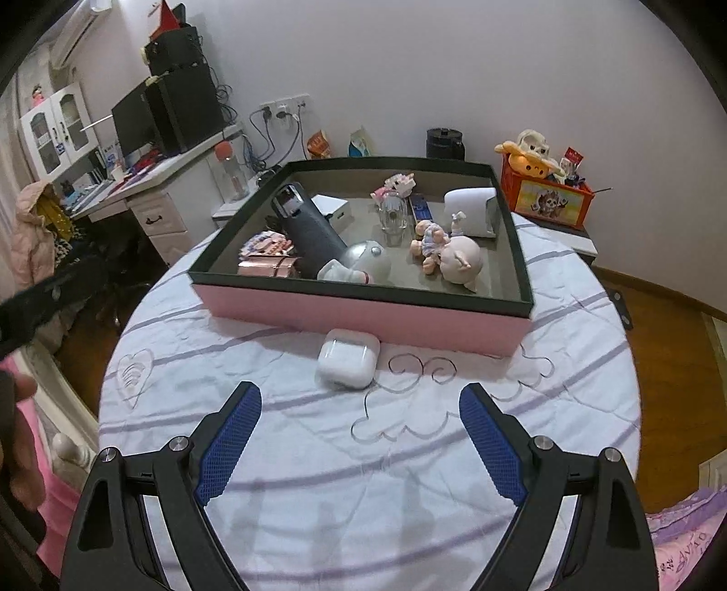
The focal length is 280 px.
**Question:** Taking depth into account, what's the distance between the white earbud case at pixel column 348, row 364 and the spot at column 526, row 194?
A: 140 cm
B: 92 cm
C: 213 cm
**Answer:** B: 92 cm

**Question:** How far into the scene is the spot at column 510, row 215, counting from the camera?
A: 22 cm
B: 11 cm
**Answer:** A: 22 cm

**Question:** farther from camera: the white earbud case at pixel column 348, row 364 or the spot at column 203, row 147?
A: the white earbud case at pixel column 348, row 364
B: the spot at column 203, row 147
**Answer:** B: the spot at column 203, row 147

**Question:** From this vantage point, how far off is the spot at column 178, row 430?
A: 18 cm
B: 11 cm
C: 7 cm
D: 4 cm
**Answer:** A: 18 cm

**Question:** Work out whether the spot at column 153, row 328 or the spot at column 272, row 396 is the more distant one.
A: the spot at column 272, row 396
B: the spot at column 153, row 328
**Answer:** B: the spot at column 153, row 328

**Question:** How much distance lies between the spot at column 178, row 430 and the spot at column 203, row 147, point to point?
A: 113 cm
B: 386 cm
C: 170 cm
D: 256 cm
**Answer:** A: 113 cm

